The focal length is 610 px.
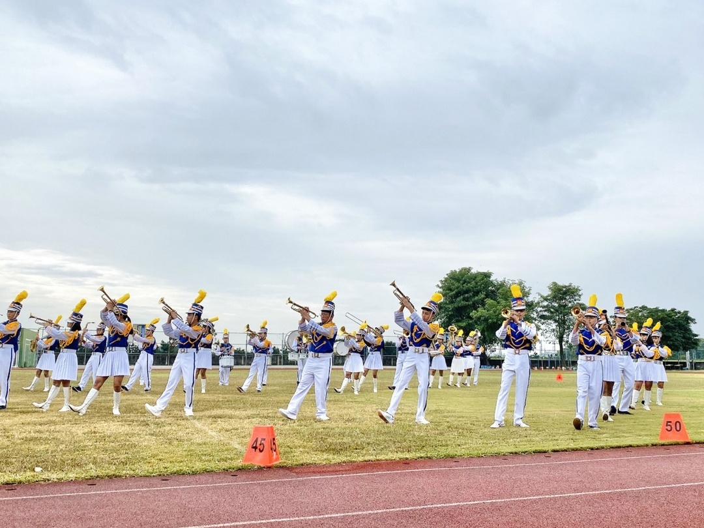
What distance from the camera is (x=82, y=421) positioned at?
40.1ft

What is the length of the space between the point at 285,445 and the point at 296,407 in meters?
3.06

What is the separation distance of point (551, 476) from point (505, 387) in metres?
4.85

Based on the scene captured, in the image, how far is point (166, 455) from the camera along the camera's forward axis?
28.4ft

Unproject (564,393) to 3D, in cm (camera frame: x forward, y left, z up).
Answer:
(2394, -834, -508)

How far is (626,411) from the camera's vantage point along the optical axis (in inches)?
634

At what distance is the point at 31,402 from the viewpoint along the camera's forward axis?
16.6m

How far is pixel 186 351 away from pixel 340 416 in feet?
12.4

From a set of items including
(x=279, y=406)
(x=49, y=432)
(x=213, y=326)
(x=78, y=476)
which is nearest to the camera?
(x=78, y=476)

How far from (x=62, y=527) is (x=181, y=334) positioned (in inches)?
318

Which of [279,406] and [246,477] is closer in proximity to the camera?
[246,477]

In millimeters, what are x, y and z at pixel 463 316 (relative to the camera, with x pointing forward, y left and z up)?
(76438, -14026, -6584)

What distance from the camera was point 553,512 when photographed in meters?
6.15

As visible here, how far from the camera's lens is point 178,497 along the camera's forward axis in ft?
21.3

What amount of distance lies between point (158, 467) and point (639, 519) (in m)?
5.63

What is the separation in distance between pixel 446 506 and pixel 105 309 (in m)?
9.32

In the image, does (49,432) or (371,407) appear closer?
(49,432)

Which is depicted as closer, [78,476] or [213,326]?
[78,476]

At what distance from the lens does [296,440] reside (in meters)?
10.2

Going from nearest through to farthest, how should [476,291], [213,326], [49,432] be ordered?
[49,432], [213,326], [476,291]

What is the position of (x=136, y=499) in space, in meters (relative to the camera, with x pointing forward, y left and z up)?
(6.37, 2.25, -2.46)

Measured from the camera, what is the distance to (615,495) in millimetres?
6852

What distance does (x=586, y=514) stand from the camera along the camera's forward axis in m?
6.07
